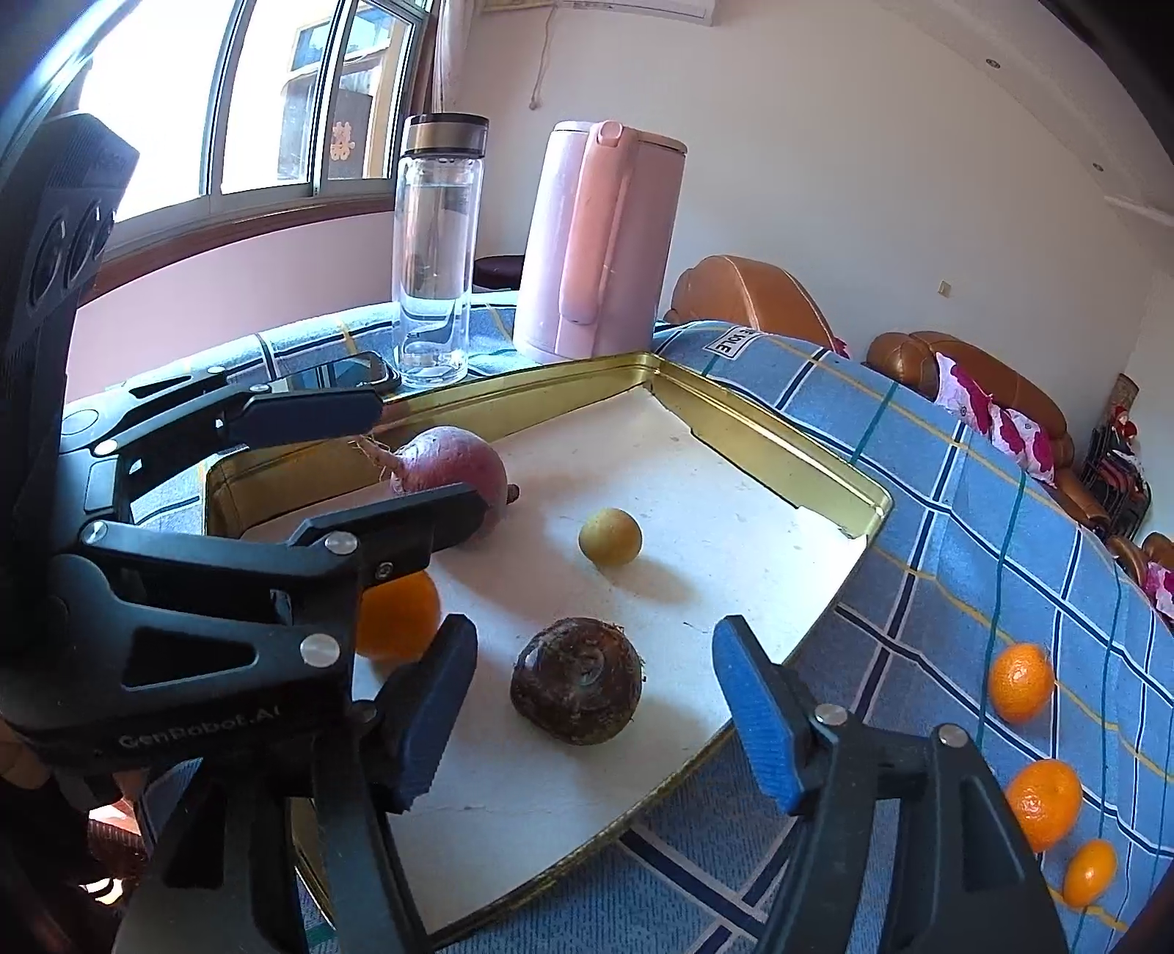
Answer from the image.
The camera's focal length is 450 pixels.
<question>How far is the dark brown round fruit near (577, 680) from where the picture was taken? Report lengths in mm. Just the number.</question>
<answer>126</answer>
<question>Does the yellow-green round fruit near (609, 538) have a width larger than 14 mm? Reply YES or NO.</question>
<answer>YES</answer>
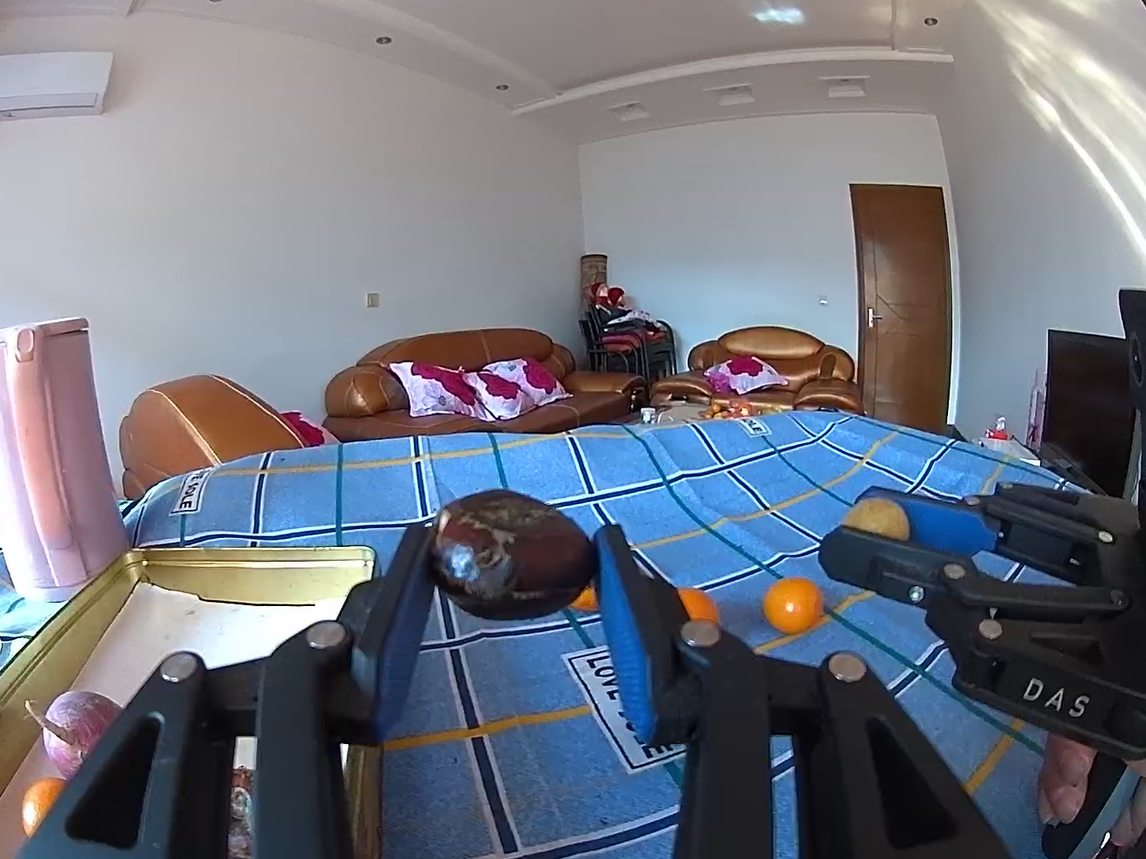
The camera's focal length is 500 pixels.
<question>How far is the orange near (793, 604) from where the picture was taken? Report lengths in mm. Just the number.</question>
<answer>247</answer>
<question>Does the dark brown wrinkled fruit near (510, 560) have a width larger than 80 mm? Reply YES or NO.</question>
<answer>NO</answer>
